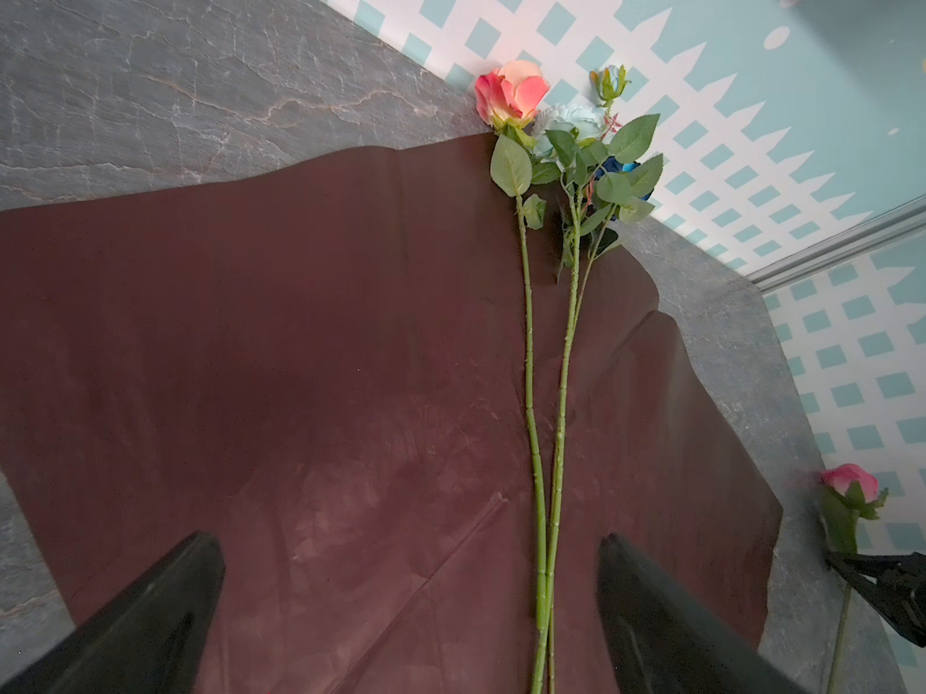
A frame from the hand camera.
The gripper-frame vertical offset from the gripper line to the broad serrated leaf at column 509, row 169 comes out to 5.1 cm up.
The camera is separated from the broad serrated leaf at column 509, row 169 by 39.9 cm.
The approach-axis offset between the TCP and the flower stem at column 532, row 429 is 18.2 cm.
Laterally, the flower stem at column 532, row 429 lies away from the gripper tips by 10.3 cm right.
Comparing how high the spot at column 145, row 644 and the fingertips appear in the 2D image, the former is lower.
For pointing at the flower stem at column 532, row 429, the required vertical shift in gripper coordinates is down.
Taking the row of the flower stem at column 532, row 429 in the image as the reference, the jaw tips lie below it.
